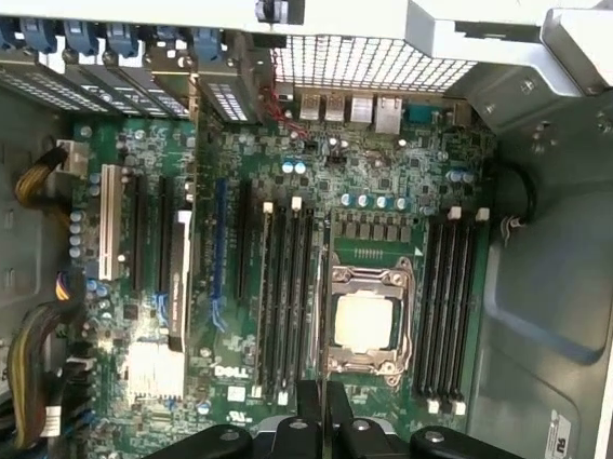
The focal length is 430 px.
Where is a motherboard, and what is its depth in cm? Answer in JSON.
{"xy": [256, 259], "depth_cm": 32.9}
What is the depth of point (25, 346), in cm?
25.4
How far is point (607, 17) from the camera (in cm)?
16.8
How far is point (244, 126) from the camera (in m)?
0.32
